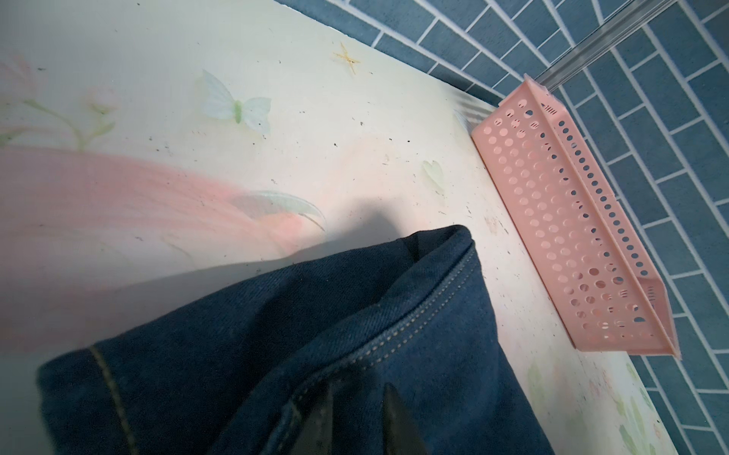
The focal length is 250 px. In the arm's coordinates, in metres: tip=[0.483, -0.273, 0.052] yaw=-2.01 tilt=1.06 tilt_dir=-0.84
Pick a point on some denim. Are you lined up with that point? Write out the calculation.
Denim: pixel (211, 381)
Spot straight below the gripper: (353, 395)
Offset right in the picture ≈ -0.043 m
Offset up in the picture ≈ 0.005 m
Picture right, in the arm's axes = (cos(yaw), sin(yaw)) = (cos(-2.01), sin(-2.01)) = (-0.425, -0.905)
Picture up, in the arm's axes = (-sin(yaw), cos(yaw)) = (0.905, -0.425)
Move = offset right × picture right + offset up × picture up = -0.043 × (-0.425, -0.905) + 0.005 × (0.905, -0.425) = (0.023, 0.037) m
New position = tip + move = (0.483, -0.273) + (0.023, 0.037) = (0.506, -0.236) m
Length of the move = √(0.023² + 0.037²) = 0.044 m
Lined up (within 0.02 m)? 0.044 ≥ 0.02, so no
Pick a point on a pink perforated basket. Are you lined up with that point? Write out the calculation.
Pink perforated basket: pixel (601, 278)
Spot straight below the gripper: (353, 395)
Offset right in the picture ≈ 0.335 m
Offset up in the picture ≈ 0.105 m
Picture right, in the arm's axes = (cos(yaw), sin(yaw)) = (cos(-2.01), sin(-2.01)) = (-0.425, -0.905)
Picture up, in the arm's axes = (-sin(yaw), cos(yaw)) = (0.905, -0.425)
Move = offset right × picture right + offset up × picture up = 0.335 × (-0.425, -0.905) + 0.105 × (0.905, -0.425) = (-0.047, -0.348) m
New position = tip + move = (0.483, -0.273) + (-0.047, -0.348) = (0.436, -0.621) m
Length of the move = √((-0.047)² + (-0.348)²) = 0.351 m
Lined up (within 0.02 m)? 0.351 ≥ 0.02, so no
